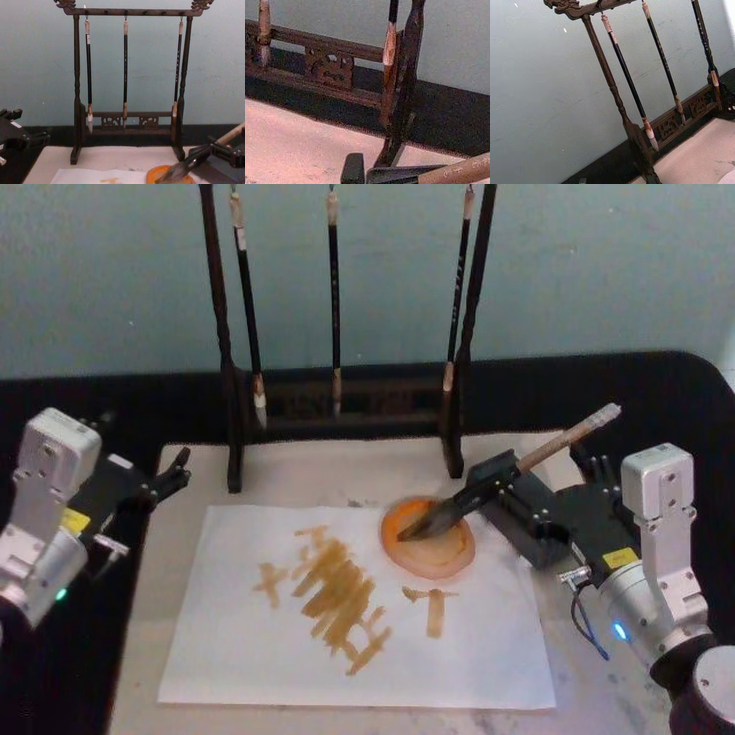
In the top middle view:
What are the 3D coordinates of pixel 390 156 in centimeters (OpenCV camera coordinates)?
(2.2, 5.7, 32.5)

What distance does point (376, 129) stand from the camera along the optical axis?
397 mm

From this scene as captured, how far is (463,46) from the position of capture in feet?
1.544

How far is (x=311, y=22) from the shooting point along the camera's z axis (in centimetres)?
54.5

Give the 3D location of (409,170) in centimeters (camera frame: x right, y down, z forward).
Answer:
(3.0, 5.5, 25.5)

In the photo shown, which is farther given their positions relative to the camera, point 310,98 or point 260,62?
point 310,98

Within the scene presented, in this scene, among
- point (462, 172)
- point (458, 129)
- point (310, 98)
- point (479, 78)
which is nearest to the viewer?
point (462, 172)

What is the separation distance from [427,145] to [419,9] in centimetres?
15.2

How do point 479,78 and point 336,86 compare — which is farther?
point 479,78

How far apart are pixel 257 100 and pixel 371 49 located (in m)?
0.180

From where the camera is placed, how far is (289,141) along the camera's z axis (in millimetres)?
374

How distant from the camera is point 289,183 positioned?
1.066 ft

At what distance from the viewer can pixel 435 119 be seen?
16.64 inches

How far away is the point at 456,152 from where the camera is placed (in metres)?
0.367

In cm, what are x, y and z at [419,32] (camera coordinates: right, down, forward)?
(4.4, -5.0, 29.5)

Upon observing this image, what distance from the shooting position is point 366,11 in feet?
1.650

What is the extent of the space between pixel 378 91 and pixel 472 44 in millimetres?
141

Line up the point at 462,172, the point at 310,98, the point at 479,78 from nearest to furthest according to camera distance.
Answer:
1. the point at 462,172
2. the point at 310,98
3. the point at 479,78

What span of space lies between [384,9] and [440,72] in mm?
120

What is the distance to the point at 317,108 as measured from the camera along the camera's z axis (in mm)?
426

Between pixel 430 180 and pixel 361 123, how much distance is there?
0.196 m

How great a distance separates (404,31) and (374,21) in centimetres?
21.4

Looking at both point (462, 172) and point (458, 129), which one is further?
point (458, 129)
